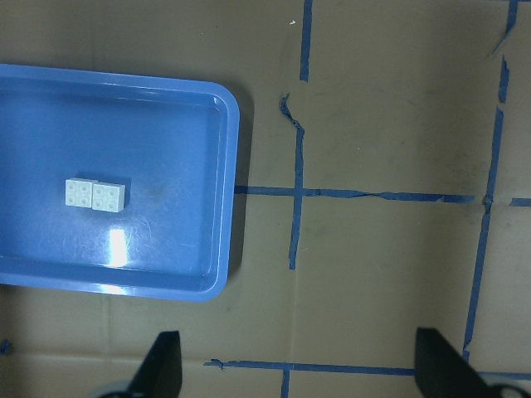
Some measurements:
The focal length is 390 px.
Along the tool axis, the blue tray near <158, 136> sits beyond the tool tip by 32.8 cm.
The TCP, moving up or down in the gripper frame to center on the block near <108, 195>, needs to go 2.8 cm up.
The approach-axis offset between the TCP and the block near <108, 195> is 31.3 cm.
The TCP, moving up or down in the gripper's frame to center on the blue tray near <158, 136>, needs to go 9.9 cm up.
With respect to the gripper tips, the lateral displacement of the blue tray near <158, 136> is 14.7 cm left.
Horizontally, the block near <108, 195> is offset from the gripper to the left.
